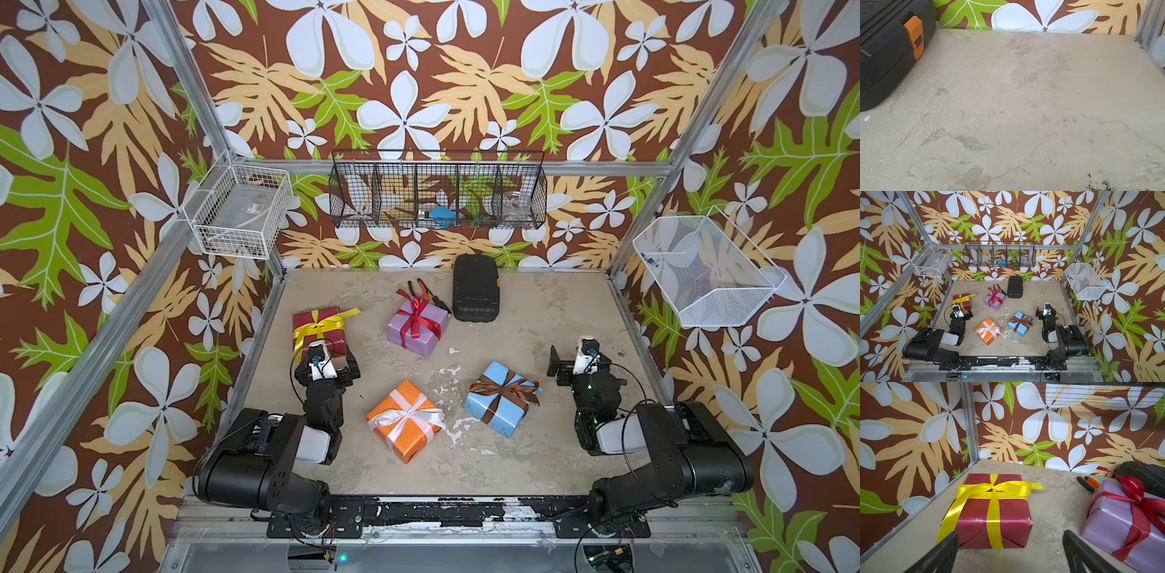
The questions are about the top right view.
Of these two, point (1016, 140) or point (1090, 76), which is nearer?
point (1016, 140)

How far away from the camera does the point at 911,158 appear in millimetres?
246

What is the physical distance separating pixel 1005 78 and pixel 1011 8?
196 mm

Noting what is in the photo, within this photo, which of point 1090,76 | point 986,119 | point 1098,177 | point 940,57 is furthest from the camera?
point 940,57

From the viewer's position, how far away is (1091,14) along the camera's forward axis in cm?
48.4

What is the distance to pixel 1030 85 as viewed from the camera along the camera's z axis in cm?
33.7

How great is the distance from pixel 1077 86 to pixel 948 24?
1.007ft

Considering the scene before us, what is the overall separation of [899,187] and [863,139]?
0.07 m

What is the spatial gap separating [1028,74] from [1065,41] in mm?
131

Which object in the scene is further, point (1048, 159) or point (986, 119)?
point (986, 119)

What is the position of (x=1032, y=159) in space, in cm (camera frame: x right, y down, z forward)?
(2.2, 5.9, 24.7)

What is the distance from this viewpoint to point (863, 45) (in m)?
0.27

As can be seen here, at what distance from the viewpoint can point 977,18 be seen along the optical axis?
19.20 inches

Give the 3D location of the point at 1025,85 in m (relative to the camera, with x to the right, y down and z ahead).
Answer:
(0.020, -0.014, 0.334)

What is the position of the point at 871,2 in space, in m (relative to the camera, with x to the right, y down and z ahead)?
(-0.212, -0.132, 0.357)

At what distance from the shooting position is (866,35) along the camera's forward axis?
0.921 feet

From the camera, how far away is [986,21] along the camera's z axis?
0.49m

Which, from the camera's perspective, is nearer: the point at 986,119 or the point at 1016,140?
the point at 1016,140

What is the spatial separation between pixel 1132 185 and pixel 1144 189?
0.01m

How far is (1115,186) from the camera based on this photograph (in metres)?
0.23

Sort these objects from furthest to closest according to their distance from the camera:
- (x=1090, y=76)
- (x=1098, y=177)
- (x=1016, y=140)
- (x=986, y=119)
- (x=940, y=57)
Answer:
1. (x=940, y=57)
2. (x=1090, y=76)
3. (x=986, y=119)
4. (x=1016, y=140)
5. (x=1098, y=177)

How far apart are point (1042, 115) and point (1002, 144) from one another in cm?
6.4

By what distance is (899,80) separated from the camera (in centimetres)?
32.1
